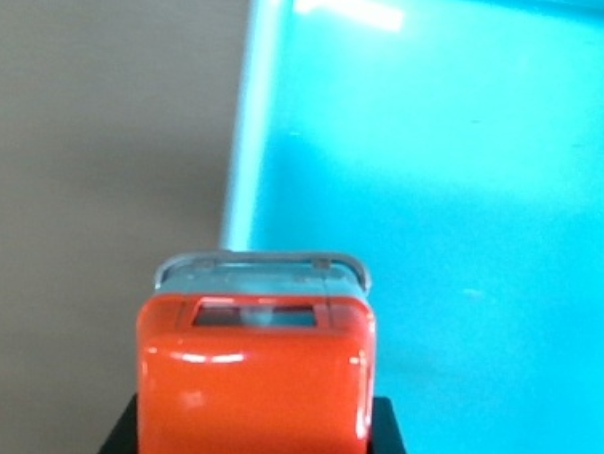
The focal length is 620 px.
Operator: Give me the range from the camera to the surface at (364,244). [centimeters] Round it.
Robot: ~31 centimeters
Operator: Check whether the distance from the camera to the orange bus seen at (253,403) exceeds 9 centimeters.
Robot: yes
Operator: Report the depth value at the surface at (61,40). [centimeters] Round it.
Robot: ~29 centimeters
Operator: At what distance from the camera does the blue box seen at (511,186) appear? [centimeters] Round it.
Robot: ~31 centimeters
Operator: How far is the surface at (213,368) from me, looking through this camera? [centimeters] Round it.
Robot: ~11 centimeters
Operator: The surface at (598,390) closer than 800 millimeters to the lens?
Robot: yes
